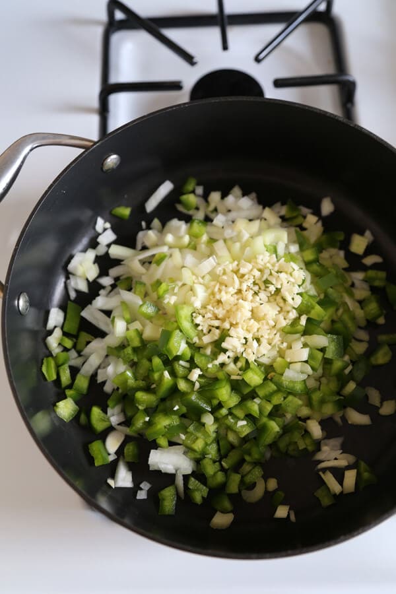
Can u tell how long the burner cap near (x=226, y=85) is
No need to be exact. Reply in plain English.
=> I make the burner cap near (x=226, y=85) about 70 millimeters.
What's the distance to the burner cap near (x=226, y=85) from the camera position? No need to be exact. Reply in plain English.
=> About 918 millimeters from the camera.
